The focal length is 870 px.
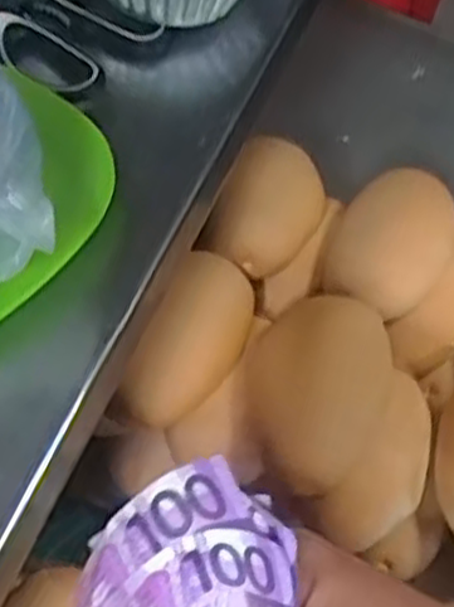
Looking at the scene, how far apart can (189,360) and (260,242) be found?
113 millimetres

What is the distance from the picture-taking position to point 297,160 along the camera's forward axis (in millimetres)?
659

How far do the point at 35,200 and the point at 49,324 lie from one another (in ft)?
0.228

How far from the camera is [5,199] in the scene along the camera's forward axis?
374 millimetres

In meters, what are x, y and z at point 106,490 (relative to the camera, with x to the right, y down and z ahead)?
(-0.095, 0.147, 0.691)

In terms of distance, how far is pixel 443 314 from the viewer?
2.163ft

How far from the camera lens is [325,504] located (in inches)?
23.33

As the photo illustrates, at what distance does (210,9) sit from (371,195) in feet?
0.774

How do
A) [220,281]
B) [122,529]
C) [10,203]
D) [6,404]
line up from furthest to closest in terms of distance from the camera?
[220,281], [6,404], [10,203], [122,529]

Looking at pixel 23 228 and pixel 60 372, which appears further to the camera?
pixel 60 372

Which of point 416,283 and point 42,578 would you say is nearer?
point 42,578

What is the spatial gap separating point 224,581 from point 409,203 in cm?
46.2

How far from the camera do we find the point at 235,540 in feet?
0.845

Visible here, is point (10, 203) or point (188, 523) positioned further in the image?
point (10, 203)

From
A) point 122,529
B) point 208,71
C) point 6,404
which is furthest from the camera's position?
point 208,71

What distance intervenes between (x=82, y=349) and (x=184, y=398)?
0.572 ft

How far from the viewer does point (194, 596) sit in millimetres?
266

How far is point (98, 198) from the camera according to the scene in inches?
17.78

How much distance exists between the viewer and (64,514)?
683mm

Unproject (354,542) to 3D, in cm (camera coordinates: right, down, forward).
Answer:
(8.8, 16.7, 59.9)

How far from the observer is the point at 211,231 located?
0.629 meters

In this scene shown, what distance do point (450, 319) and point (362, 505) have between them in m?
0.167

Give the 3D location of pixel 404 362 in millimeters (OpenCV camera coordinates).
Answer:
(137, 45, 667)
